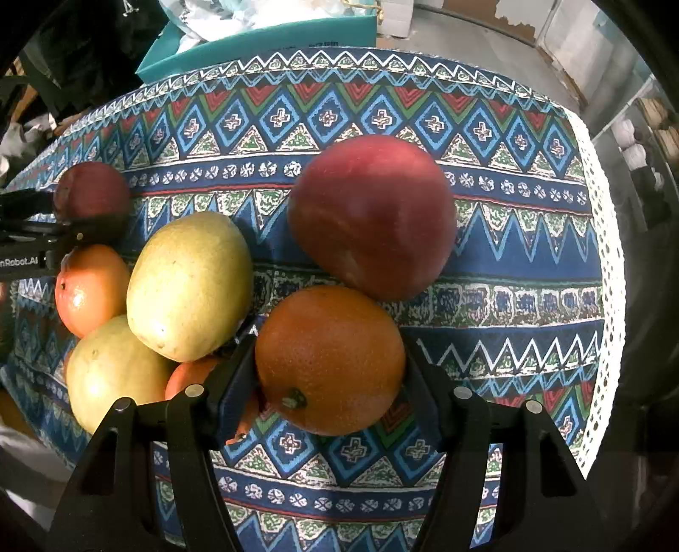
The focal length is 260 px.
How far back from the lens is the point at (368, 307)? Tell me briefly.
The range from the camera to the point at (368, 307) is 95 millimetres.
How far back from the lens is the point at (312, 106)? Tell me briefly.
The range from the camera to the point at (312, 106) is 155 millimetres.
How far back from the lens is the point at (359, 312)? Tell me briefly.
The range from the camera to the point at (359, 312) is 91 millimetres.
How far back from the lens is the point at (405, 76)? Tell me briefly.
The range from the camera to the point at (405, 76) is 145 millimetres.
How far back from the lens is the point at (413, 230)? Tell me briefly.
The range from the camera to the point at (413, 230) is 84 millimetres.
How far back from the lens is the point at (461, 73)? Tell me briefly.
The range from the camera to the point at (461, 73) is 138 millimetres.
